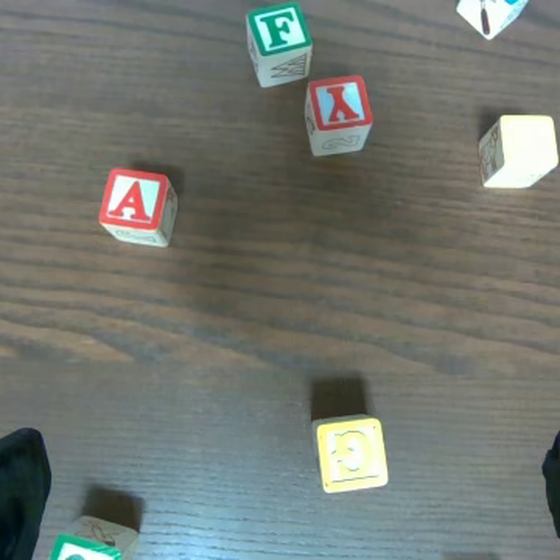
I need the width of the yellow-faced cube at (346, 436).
roughly 2.9 cm

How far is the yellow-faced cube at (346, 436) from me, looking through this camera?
roughly 23.2 cm

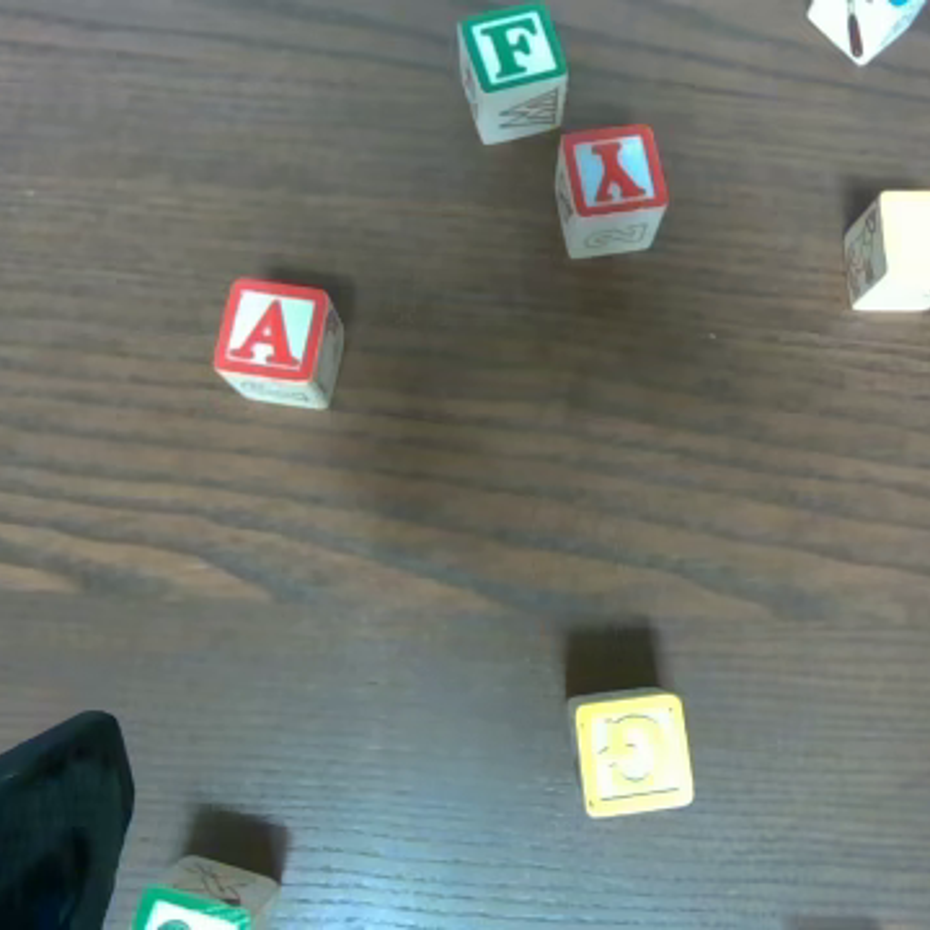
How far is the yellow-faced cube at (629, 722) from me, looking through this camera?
roughly 23.4 cm

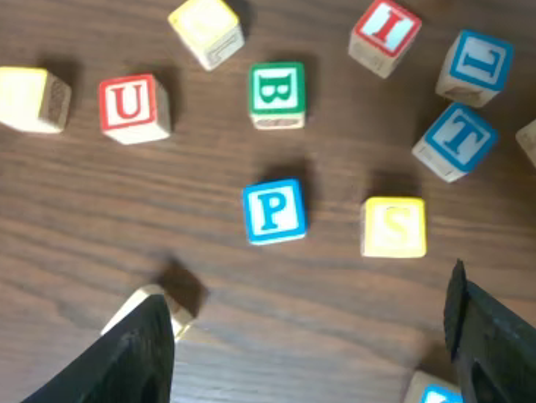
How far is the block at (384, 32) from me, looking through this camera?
roughly 26.8 cm

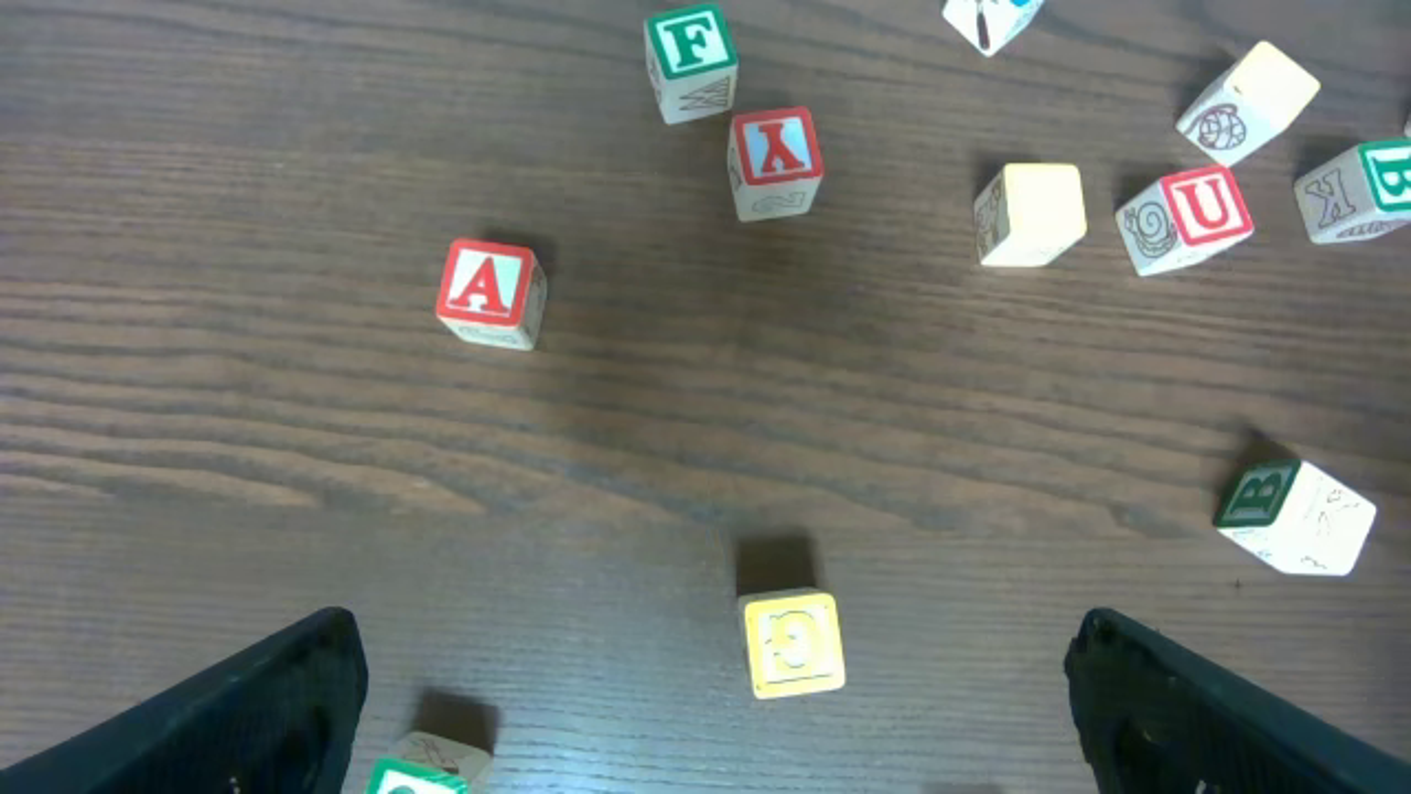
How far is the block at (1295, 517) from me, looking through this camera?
roughly 24.8 cm

